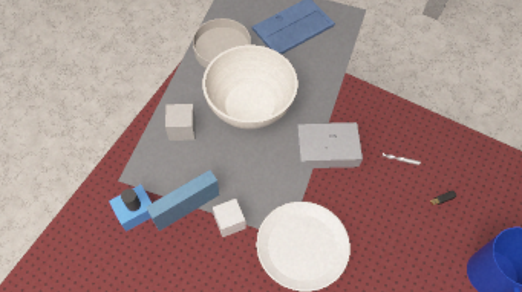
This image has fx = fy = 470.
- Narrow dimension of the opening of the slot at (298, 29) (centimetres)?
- 4.6 cm
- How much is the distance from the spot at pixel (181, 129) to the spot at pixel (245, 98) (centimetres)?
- 15.5 cm
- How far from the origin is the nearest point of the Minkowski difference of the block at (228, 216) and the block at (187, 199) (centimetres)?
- 2.9 cm
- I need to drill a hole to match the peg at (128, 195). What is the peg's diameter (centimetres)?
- 2.5 cm
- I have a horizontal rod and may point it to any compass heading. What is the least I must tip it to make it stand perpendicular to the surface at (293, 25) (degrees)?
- 85 degrees
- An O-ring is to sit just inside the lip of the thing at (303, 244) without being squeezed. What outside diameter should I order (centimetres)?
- 15.2 cm
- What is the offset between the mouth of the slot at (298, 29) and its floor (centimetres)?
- 0.3 cm
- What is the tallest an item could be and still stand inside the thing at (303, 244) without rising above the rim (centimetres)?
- 1.2 cm
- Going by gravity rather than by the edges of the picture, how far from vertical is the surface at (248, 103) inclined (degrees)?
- 90 degrees
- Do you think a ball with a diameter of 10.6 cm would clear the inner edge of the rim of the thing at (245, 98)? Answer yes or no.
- yes
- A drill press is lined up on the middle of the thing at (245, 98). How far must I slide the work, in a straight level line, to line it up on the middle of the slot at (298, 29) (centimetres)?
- 21.3 cm
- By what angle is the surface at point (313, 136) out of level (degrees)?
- 0 degrees
